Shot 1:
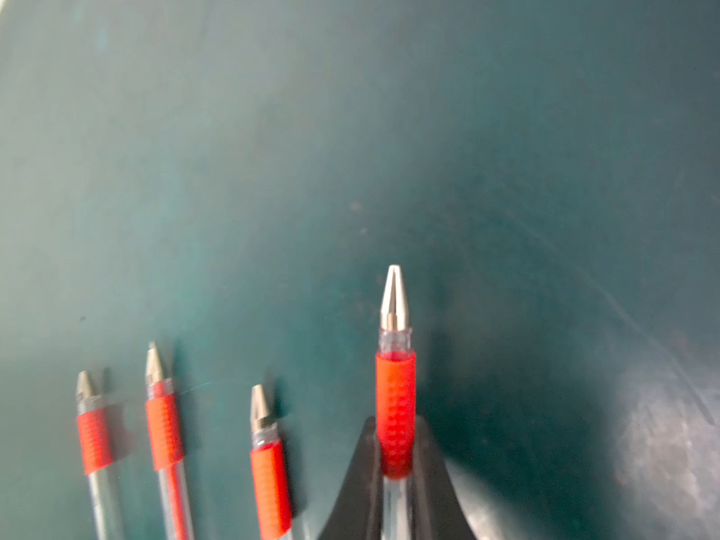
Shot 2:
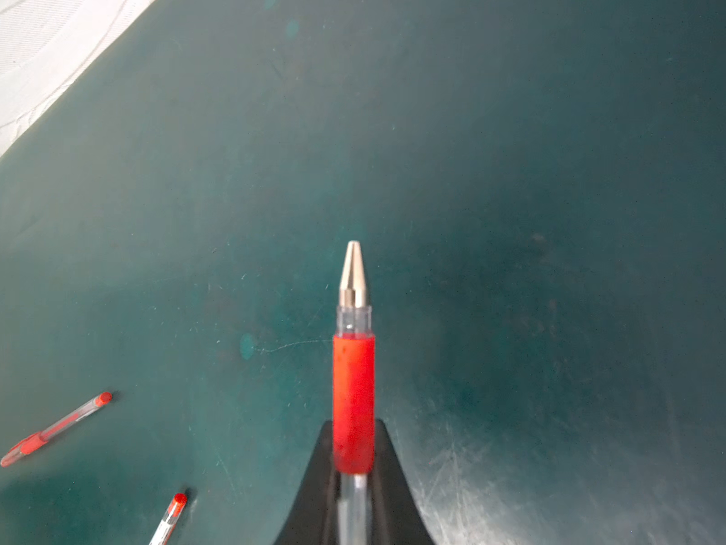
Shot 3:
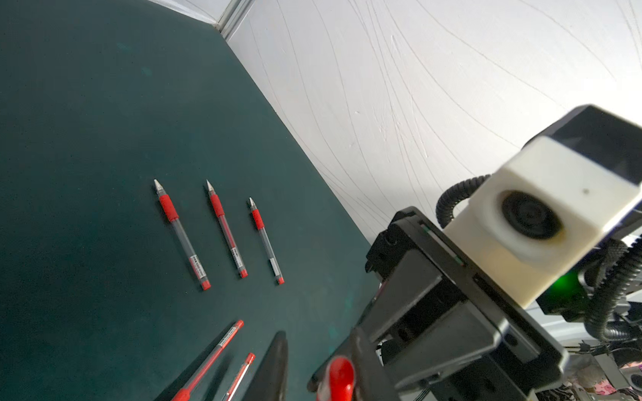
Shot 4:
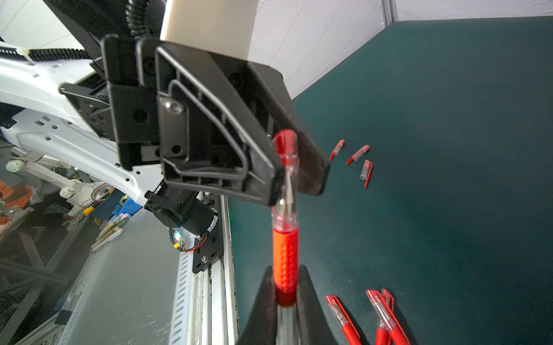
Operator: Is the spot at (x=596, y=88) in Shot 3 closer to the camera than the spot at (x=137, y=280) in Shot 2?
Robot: No.
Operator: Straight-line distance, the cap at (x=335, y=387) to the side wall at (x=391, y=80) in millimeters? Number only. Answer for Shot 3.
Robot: 631
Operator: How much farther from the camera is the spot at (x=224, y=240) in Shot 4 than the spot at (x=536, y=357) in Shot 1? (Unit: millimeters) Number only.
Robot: 325
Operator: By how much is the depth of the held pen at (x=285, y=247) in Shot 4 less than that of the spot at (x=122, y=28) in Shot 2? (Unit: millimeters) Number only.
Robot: 272
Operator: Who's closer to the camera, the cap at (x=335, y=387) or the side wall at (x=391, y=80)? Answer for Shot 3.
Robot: cap
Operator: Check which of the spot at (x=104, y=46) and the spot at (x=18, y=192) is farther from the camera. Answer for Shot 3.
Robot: spot at (x=104, y=46)
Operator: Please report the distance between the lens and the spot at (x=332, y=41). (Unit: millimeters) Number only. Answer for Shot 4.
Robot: 653
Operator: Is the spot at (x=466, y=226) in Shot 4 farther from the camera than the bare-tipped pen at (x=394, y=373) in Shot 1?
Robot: Yes.
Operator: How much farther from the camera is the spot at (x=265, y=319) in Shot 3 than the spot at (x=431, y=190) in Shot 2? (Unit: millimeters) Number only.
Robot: 158
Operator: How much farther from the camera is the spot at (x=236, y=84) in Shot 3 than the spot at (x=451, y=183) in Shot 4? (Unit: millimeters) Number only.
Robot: 315
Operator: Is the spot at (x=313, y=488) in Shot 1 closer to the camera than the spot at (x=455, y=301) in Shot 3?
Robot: Yes.
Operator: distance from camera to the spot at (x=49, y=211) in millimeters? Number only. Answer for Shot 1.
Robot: 246
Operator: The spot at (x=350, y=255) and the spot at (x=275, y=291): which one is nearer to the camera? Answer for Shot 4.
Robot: spot at (x=275, y=291)
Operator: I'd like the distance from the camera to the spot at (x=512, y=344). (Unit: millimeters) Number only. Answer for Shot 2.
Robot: 138
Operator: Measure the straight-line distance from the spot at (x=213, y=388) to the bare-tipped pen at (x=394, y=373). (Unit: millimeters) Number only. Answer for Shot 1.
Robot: 113
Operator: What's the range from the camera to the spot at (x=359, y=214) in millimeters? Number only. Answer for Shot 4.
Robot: 300
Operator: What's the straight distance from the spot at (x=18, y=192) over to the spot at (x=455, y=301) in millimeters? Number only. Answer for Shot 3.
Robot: 335
